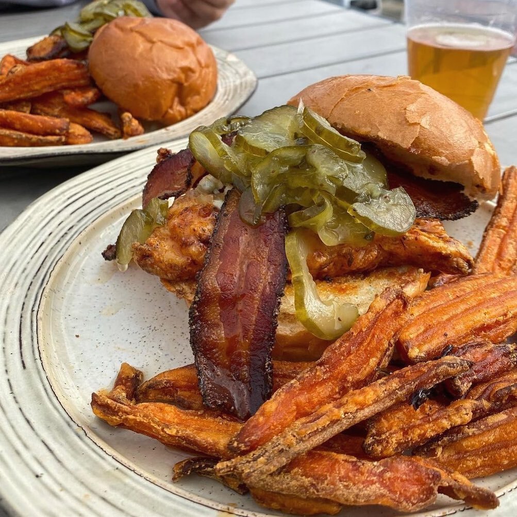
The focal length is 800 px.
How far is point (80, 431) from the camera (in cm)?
33.2
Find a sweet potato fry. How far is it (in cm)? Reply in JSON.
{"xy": [340, 418], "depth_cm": 30.0}
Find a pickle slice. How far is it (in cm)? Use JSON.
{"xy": [309, 297], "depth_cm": 35.2}
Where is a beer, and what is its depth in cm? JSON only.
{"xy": [460, 61], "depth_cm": 56.1}
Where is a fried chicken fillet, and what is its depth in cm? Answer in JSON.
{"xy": [324, 262], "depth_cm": 37.5}
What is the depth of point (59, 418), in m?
0.34
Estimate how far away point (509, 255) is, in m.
0.40
